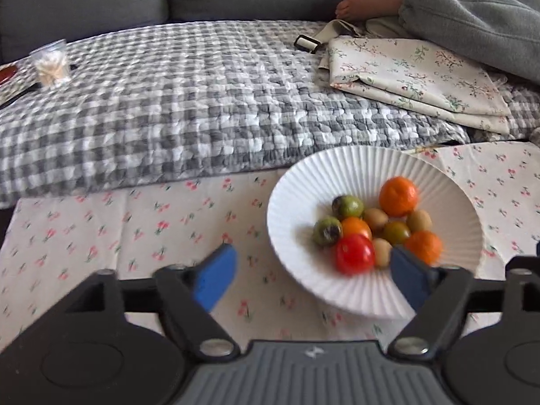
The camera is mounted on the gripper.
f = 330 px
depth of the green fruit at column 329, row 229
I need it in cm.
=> 29.5
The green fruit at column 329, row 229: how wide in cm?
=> 2.6
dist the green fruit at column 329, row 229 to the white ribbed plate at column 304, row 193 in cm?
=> 6.2
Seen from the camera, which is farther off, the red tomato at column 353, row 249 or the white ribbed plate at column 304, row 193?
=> white ribbed plate
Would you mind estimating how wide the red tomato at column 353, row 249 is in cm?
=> 3.5
